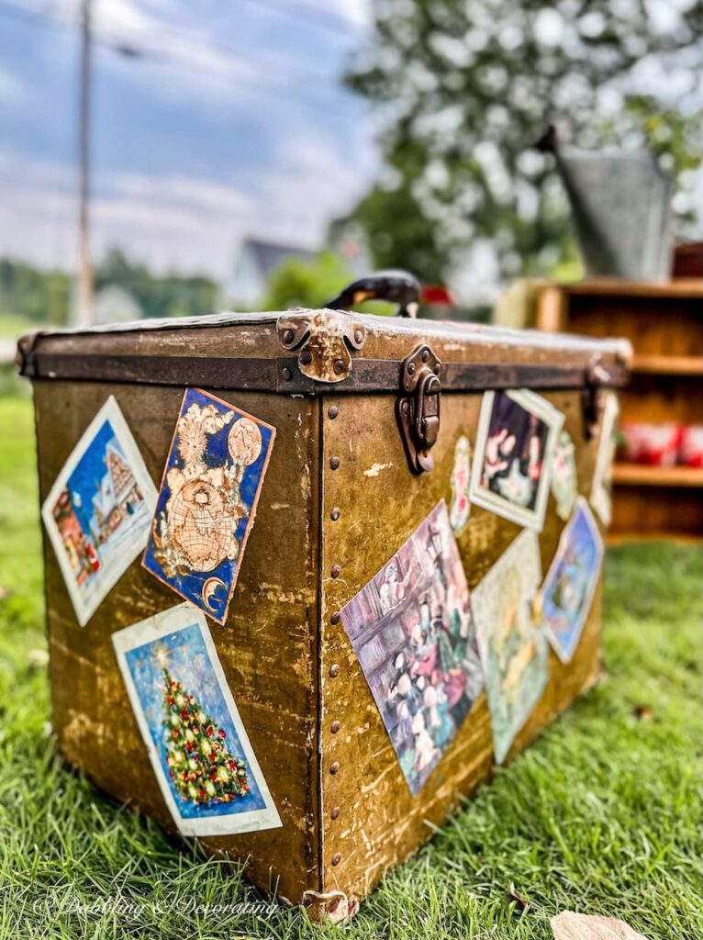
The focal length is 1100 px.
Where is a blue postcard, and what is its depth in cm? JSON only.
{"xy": [207, 501], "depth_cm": 68.9}
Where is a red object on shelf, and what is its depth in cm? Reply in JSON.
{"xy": [652, 442], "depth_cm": 163.8}
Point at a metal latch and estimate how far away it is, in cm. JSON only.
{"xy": [420, 407], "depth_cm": 69.5}
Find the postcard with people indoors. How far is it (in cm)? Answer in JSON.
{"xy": [418, 643], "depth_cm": 73.4}
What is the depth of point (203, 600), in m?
0.70
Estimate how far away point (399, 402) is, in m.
0.69
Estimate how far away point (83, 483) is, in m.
0.80
